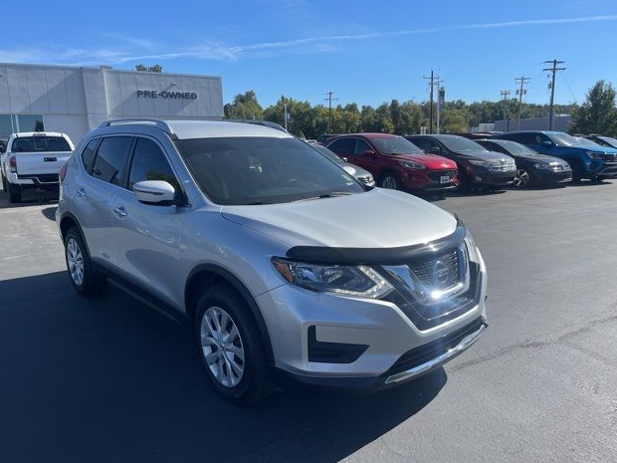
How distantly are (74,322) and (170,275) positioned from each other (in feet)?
5.67

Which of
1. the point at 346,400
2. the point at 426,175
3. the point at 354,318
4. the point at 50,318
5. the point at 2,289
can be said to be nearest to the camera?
the point at 354,318

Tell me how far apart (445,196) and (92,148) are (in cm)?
1055

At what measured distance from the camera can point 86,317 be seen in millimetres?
4913

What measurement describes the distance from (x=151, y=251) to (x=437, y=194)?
11564 mm

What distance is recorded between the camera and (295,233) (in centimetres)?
293

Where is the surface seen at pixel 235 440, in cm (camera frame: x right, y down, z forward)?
(-43, 123, 292)

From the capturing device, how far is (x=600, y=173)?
55.4 ft

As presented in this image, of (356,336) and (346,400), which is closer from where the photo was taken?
(356,336)

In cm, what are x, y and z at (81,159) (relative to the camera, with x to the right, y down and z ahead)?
(-250, -79, 545)

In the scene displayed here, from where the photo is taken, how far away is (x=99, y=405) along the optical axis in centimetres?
331

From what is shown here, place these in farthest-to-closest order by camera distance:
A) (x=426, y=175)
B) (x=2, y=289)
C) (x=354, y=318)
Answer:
(x=426, y=175)
(x=2, y=289)
(x=354, y=318)

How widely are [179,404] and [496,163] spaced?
12811 millimetres

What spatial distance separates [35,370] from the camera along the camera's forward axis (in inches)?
150

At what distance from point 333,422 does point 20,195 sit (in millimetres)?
12454

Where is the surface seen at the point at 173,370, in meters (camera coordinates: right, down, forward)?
(-1.03, 1.06, 3.78)

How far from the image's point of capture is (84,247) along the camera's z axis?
5.18 meters

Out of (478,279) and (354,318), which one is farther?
(478,279)

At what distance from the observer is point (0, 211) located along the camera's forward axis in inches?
460

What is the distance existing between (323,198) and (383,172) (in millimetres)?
9400

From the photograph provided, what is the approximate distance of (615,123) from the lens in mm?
48337

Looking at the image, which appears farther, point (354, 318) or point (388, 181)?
point (388, 181)

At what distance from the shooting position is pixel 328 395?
310cm
